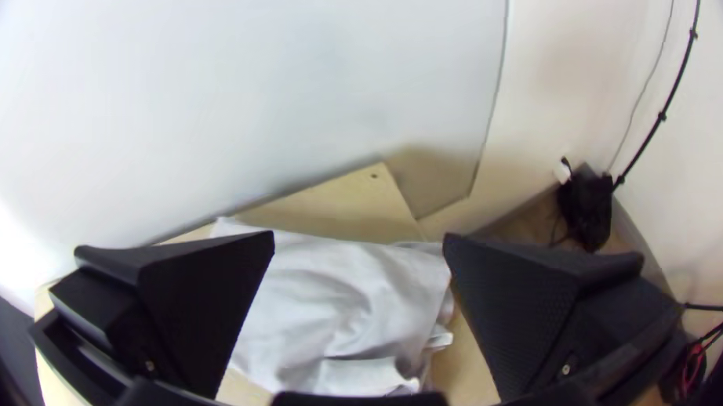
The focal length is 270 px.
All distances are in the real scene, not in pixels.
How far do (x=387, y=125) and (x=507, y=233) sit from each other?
3.337 ft

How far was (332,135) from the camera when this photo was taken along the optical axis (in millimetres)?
382

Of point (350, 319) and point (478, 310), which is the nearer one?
point (478, 310)

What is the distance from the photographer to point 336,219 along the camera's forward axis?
0.347m

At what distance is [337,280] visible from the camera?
0.871 feet

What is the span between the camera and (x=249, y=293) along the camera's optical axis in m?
0.087

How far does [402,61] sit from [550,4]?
32.6cm

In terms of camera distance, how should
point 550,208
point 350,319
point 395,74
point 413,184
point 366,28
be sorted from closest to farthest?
point 350,319 → point 366,28 → point 395,74 → point 413,184 → point 550,208

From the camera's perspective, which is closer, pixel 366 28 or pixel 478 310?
pixel 478 310

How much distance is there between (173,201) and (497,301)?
1.451ft

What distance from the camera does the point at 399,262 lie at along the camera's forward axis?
27.3cm

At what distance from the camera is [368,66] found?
1.018 ft

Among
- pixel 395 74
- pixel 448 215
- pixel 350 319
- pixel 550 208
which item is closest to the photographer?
pixel 350 319

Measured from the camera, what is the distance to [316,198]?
369 mm

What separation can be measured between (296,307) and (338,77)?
0.270m

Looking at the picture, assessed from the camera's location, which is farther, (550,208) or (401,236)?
(550,208)

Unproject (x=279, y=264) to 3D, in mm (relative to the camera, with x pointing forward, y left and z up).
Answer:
(274, 87, -67)

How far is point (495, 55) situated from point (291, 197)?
1.322ft

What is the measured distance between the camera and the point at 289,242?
0.986ft

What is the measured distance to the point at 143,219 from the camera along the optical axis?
352mm

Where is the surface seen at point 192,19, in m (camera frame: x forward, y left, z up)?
(0.182, 0.171, 0.178)

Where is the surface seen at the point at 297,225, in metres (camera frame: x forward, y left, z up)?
(0.351, 0.084, -0.031)

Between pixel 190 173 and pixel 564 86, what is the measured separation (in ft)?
2.714
